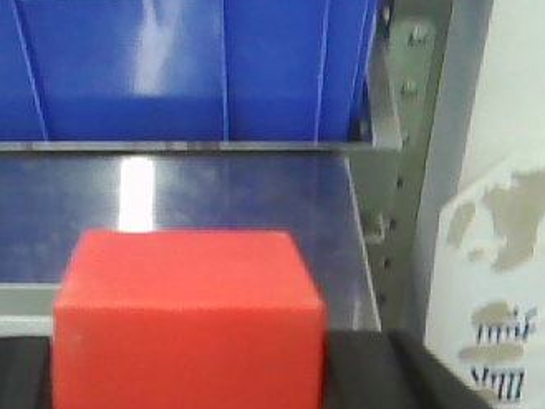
Range to the surface at (153, 389)?
A. 102 millimetres
B. 51 millimetres
A. 102 millimetres

Give me the range from the camera to the surface at (295, 58).
A. 548 millimetres
B. 853 millimetres
A. 548 millimetres

Which has the lower depth value, the surface at (342, 234) or the surface at (542, 53)?
A. the surface at (542, 53)
B. the surface at (342, 234)
B. the surface at (342, 234)

Looking at this photo, what's the depth of the surface at (388, 254)?
A. 1603 millimetres
B. 3052 millimetres
C. 443 millimetres
D. 842 millimetres
D. 842 millimetres

Would you say the surface at (133, 181) lies more than 400 millimetres from where the camera is?
A. Yes
B. No
A. Yes

